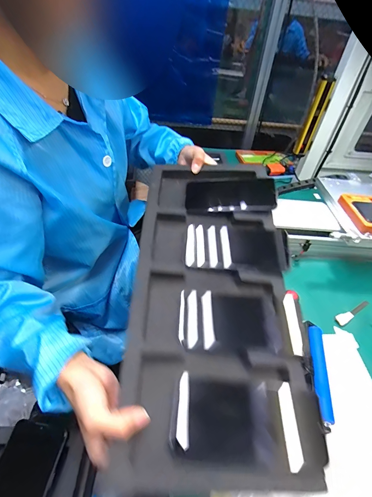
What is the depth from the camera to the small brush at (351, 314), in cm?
56.2
